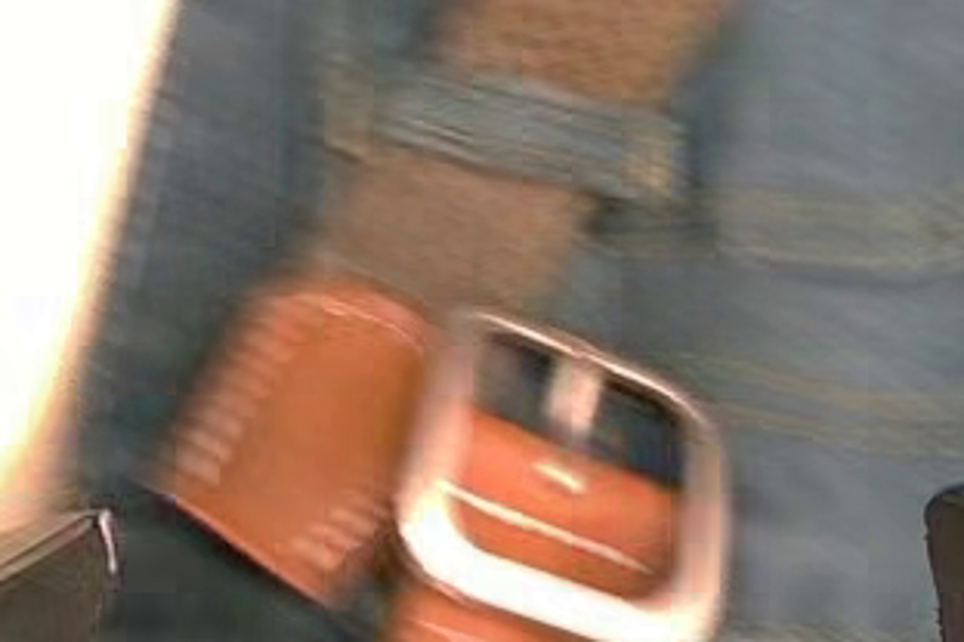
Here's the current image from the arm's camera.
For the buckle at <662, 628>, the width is 0.04 m.
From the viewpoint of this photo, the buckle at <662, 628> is 0.15 m away.
